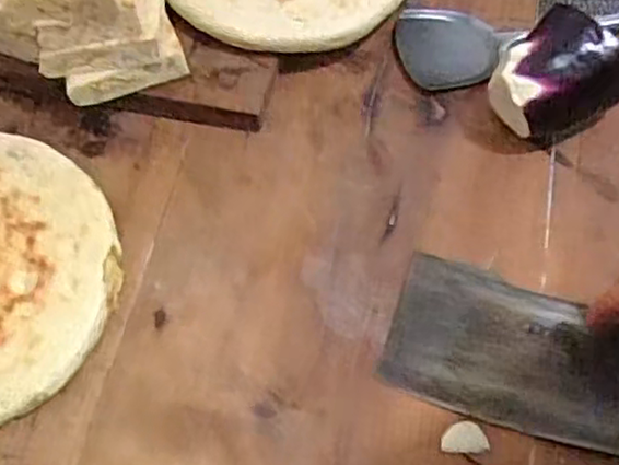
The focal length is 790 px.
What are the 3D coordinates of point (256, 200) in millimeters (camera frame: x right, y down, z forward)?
(-43, -26, 637)

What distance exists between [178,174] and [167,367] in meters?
0.16

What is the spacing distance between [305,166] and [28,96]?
0.800ft

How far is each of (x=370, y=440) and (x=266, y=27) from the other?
1.123 ft

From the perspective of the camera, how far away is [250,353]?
1.882ft

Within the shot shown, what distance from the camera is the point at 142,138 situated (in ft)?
2.14

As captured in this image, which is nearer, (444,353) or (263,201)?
(444,353)

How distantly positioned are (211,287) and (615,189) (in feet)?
1.12

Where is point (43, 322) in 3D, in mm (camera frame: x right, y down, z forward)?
(-187, 63, 560)

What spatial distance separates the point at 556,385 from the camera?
0.55m

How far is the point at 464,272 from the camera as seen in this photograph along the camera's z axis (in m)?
0.60

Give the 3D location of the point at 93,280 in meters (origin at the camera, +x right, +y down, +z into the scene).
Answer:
(-0.158, 0.035, 0.582)

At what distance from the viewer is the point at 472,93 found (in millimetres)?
678

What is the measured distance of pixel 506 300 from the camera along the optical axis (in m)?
0.58

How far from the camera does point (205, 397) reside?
0.56 metres

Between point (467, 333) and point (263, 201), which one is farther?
point (263, 201)

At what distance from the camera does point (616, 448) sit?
21.05 inches

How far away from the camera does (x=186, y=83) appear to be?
2.145ft

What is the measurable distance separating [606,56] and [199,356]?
1.274 feet

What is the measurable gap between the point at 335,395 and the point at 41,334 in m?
0.21

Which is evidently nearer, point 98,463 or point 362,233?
point 98,463
